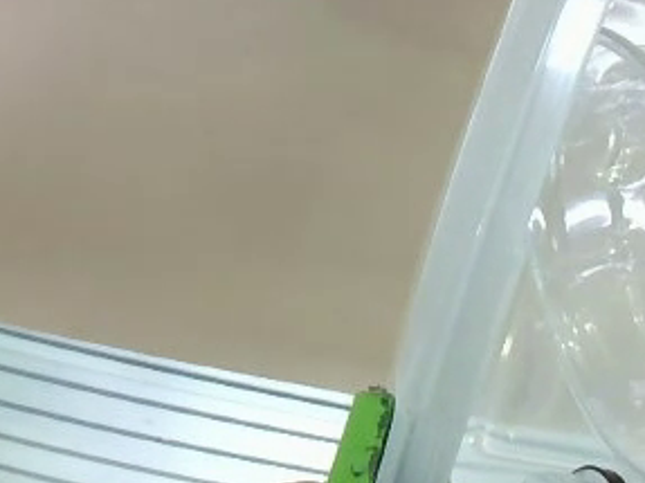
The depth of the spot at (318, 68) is 32.6 cm.
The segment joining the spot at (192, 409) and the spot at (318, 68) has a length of 31.3 cm.
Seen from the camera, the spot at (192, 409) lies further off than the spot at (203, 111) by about 22.8 cm.
